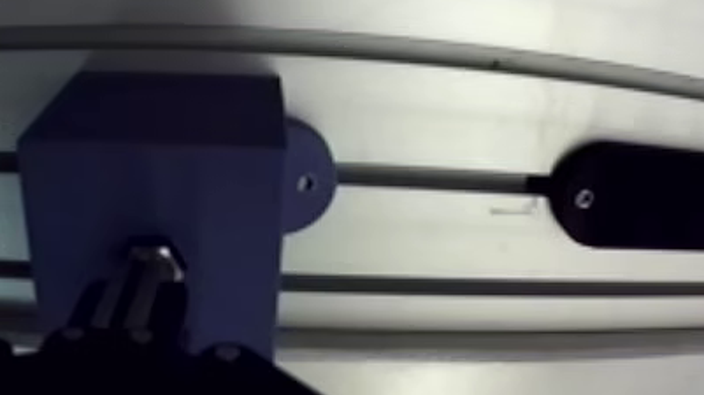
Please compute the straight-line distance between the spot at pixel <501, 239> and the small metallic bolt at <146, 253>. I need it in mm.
roughly 157 mm
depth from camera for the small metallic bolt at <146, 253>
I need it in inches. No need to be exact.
roughly 7 in
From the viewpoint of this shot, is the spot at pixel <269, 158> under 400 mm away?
yes
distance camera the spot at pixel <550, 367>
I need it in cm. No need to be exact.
roughly 30 cm
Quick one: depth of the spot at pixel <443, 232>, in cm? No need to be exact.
roughly 27 cm
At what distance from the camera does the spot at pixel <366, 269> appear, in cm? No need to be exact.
roughly 28 cm
